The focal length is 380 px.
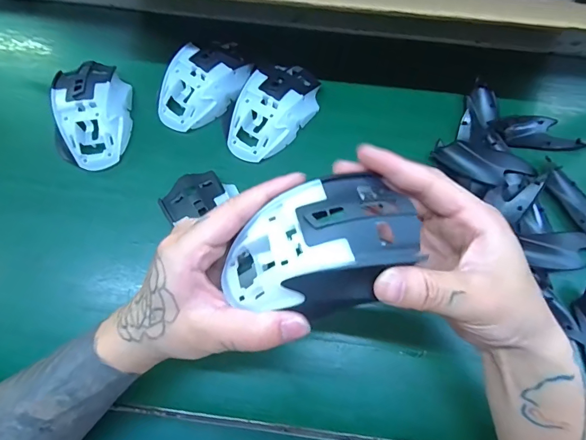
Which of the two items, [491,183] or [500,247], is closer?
[500,247]

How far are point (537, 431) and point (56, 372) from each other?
0.970 ft

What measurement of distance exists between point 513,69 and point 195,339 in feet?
1.67

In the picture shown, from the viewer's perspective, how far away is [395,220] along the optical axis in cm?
20.9

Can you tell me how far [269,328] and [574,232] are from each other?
0.31 m

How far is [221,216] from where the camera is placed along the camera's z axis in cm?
21.3

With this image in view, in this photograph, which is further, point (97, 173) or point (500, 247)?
point (97, 173)

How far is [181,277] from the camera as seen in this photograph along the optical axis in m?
0.21

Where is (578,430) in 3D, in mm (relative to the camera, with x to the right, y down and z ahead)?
(162, 120, 219)

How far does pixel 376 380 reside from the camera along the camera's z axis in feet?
1.05

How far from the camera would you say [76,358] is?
23.9cm

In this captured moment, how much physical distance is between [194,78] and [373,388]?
0.33 meters

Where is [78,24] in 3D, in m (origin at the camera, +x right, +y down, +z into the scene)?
(-0.254, -0.232, 0.456)

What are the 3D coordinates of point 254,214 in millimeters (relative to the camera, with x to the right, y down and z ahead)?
(-22, -3, 221)

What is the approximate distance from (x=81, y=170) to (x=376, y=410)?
1.117 ft

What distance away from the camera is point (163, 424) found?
31.2 cm

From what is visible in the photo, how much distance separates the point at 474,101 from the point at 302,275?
1.000 ft

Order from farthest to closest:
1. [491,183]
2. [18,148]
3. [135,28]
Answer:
[135,28]
[18,148]
[491,183]

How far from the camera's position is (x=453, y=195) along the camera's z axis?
0.22 m

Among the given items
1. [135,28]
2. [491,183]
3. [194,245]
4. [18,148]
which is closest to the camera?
[194,245]

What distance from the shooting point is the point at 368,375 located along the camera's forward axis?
32.1cm

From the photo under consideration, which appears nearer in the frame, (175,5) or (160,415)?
(160,415)

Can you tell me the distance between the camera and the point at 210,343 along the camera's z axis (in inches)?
8.23
